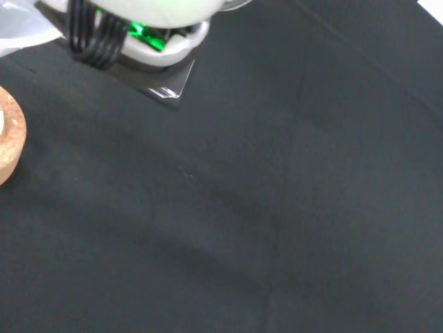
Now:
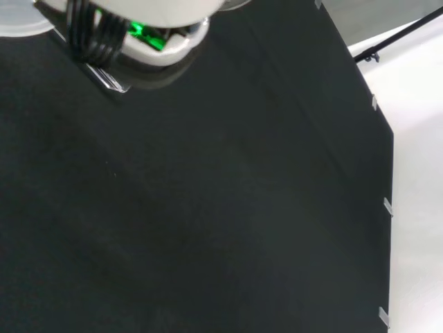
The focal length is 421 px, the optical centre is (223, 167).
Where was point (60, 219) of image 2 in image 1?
[151, 229]
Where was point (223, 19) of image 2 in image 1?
[258, 1]
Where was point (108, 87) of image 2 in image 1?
[162, 96]
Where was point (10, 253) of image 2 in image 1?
[114, 270]
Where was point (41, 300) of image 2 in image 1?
[153, 307]
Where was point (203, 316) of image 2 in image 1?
[320, 295]
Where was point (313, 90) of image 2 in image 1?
[375, 41]
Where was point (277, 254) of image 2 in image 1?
[385, 218]
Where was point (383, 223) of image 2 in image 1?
out of view
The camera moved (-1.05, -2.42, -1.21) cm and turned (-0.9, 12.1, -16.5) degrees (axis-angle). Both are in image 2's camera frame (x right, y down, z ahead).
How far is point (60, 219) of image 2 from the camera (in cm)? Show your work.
In image 1: (151, 229)
Lens distortion: small
With the camera's turn undone = (151, 229) rotated by (0.9, -12.1, 16.5) degrees = (41, 188)
Disparity in y = 188 - 219 = -31 px
Pixels from centre = 188 - 167 = 21 px
Depth = (focal length × move down - pixels from centre × move ahead) / disparity = (421 × (-2.42) - 21 × (-1.21)) / (-31) = (-1018.82 - (-25.41)) / (-31) = -993.41 / (-31) = 32.0 cm
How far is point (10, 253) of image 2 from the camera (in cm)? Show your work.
In image 1: (114, 270)
Lens distortion: small
With the camera's turn undone = (114, 270) rotated by (0.9, -12.1, 16.5) degrees = (-13, 220)
Disparity in y = 220 - 253 = -33 px
Pixels from centre = 220 - 167 = 53 px
Depth = (focal length × move down - pixels from centre × move ahead) / disparity = (421 × (-2.42) - 53 × (-1.21)) / (-33) = (-1018.82 - (-64.13)) / (-33) = -954.69 / (-33) = 28.9 cm
